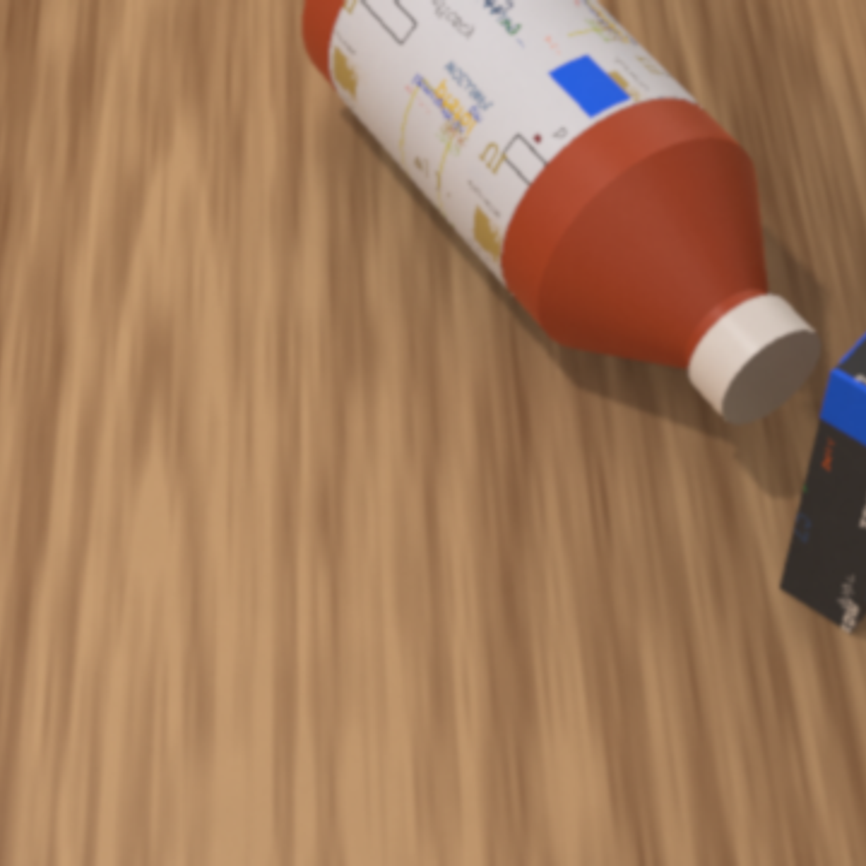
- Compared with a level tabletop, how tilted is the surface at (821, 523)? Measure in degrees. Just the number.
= 90
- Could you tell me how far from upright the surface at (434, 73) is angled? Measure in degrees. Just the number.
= 41
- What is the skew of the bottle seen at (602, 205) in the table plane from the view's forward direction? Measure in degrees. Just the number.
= 33
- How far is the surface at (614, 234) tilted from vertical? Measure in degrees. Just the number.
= 40
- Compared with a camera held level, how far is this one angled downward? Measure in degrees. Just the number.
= 51
